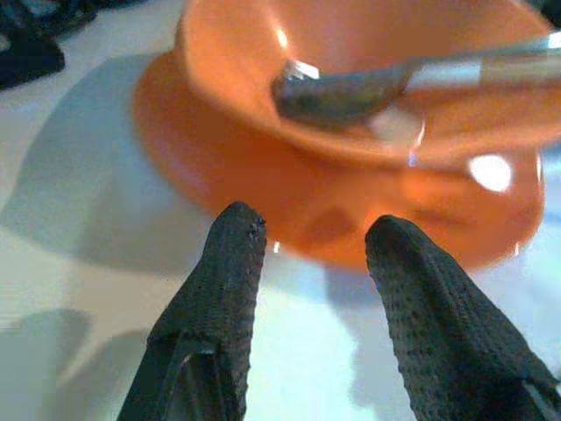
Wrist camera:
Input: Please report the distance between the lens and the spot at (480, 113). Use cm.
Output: 17.8 centimetres
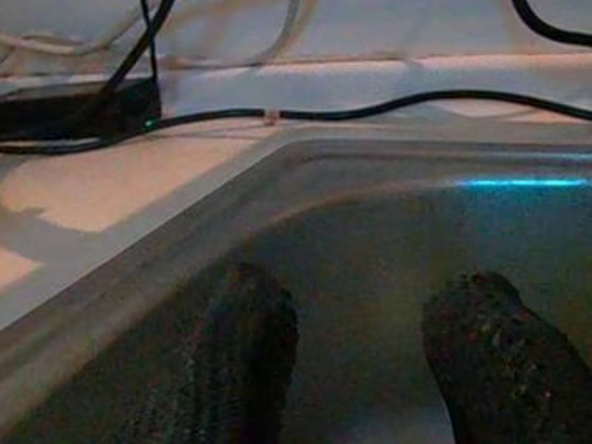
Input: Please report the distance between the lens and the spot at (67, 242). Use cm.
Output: 30.2 centimetres
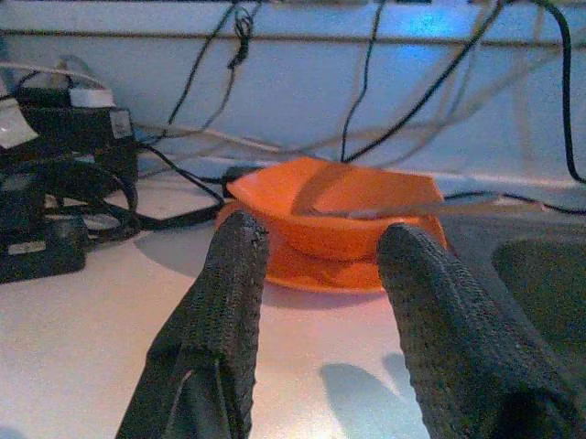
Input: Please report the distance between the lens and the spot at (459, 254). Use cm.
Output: 37.1 centimetres
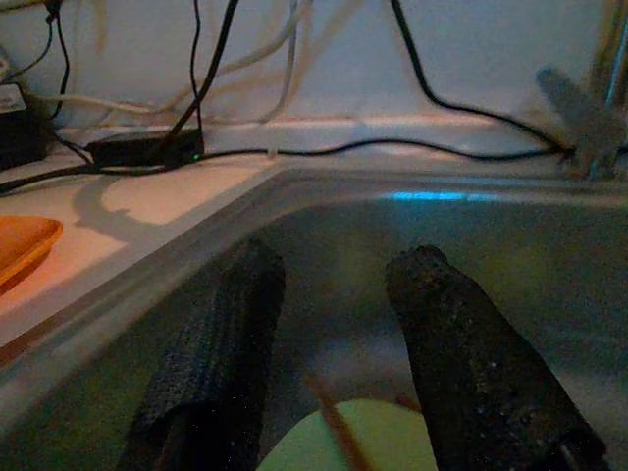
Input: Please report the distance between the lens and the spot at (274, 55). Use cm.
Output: 39.8 centimetres
